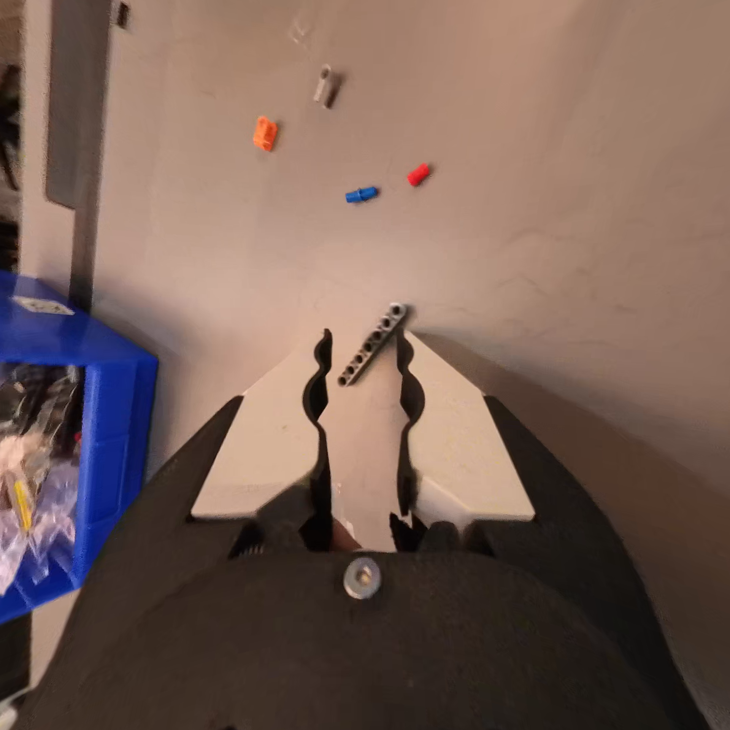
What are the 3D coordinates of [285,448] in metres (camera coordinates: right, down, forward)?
(-0.020, 0.021, 0.076)

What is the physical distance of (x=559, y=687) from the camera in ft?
0.128

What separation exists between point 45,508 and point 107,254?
220 mm

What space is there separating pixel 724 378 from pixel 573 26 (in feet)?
0.455

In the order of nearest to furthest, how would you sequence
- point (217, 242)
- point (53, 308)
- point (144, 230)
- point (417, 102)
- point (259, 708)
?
1. point (259, 708)
2. point (417, 102)
3. point (217, 242)
4. point (144, 230)
5. point (53, 308)

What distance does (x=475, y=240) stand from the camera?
0.450ft

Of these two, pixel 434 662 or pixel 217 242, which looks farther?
pixel 217 242

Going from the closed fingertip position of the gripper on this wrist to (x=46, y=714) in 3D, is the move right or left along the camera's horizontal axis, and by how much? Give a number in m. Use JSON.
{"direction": "left", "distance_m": 0.041}

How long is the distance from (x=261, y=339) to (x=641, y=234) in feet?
0.639

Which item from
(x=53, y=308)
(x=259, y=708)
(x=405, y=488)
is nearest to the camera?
(x=259, y=708)

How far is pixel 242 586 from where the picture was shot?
48mm

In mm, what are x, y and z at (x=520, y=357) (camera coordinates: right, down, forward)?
(67, -3, 133)

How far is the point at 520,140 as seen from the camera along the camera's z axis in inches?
4.95

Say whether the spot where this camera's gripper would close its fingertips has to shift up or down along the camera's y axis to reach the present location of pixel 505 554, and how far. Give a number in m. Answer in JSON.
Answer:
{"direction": "down", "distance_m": 0.050}

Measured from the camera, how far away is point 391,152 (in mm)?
152

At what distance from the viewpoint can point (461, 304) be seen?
0.143 metres

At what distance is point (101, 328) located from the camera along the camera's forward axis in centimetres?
27.4

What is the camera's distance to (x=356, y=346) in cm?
17.0

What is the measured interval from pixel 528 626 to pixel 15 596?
1.247 ft

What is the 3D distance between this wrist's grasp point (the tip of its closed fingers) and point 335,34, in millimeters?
157

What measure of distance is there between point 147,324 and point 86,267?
116 millimetres

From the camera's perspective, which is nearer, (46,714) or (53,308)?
(46,714)

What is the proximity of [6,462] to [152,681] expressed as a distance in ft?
0.980

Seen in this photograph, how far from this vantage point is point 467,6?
5.13 inches

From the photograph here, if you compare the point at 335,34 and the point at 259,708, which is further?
the point at 335,34

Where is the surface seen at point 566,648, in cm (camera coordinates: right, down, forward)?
(2.8, 3.9, 4.2)

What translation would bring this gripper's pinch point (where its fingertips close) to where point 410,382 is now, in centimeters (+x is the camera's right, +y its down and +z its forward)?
(1.5, 2.1, -5.0)
